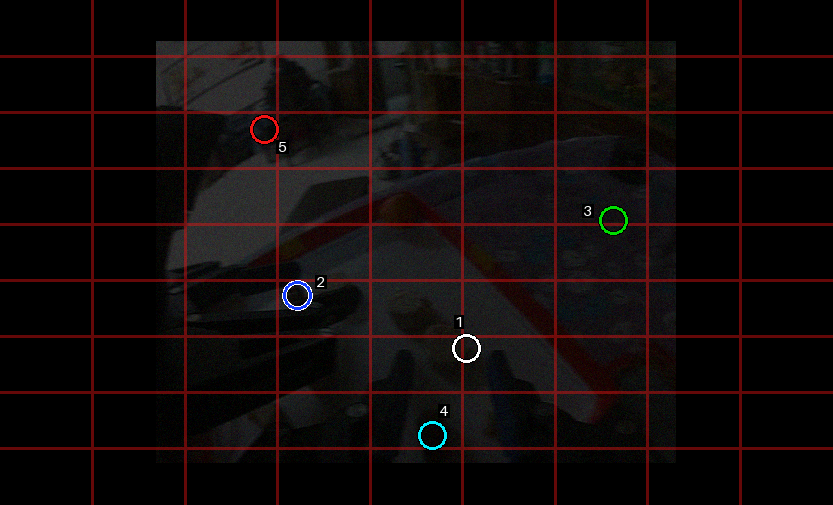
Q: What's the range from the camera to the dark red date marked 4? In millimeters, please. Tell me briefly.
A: Somewhere near 116 millimeters.
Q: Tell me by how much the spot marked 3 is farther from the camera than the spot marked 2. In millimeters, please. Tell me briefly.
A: Estimated 41 millimeters.
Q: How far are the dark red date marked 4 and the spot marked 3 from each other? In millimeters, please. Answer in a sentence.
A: They're about 291 millimeters apart.
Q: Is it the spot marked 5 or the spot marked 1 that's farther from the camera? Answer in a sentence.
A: My answer is the spot marked 5.
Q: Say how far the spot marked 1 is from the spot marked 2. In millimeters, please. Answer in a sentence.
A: It's about 143 millimeters.
